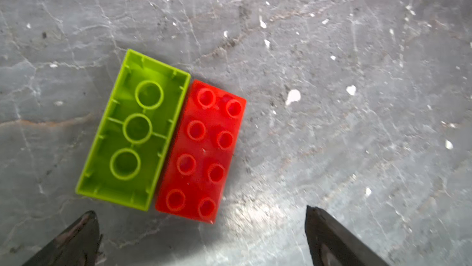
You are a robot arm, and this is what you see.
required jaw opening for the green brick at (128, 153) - 3.2 centimeters
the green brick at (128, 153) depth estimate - 10.0 centimeters
